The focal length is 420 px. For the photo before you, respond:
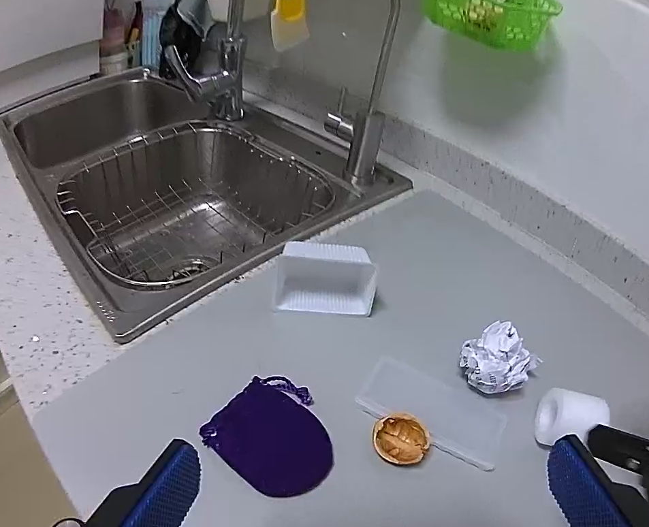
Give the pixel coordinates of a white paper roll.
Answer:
(572, 417)

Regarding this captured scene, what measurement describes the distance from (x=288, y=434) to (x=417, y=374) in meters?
0.111

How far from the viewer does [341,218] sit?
0.447 meters

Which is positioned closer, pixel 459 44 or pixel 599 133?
pixel 599 133

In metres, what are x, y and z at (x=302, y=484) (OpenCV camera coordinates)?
(-0.016, 0.131, 0.226)

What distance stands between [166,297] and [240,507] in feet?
0.602

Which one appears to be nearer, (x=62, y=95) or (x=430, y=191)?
(x=430, y=191)

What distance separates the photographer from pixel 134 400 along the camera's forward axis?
25.8cm

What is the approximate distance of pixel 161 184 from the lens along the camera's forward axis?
0.624 m

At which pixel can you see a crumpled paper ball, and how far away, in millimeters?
(495, 357), 271 millimeters

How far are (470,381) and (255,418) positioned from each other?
0.523 ft

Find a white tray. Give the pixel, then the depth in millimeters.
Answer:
(325, 289), 342 millimeters

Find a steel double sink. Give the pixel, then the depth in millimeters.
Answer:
(180,190), 647 millimeters

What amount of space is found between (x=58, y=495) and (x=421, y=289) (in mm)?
1115

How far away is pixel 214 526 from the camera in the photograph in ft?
0.659

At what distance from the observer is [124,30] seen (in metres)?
0.833

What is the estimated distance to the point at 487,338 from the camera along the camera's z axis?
0.924 ft

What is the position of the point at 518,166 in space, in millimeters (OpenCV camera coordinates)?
(237, -128, 475)

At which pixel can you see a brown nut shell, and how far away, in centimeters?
(401, 440), 25.3 centimeters

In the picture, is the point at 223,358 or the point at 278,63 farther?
the point at 278,63

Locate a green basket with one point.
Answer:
(487, 7)

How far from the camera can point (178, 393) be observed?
26.7 cm

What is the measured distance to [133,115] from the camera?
0.862 m
